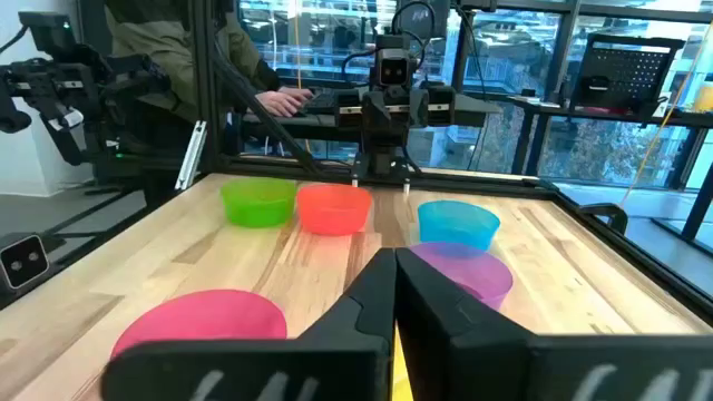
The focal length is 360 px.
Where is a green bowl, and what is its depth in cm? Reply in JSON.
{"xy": [271, 205], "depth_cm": 53.0}
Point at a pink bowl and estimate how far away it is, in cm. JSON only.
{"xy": [216, 313], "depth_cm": 30.9}
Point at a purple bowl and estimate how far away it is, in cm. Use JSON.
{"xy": [464, 263], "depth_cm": 43.9}
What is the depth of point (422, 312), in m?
0.071
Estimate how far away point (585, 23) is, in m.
3.286
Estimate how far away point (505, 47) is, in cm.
337.2
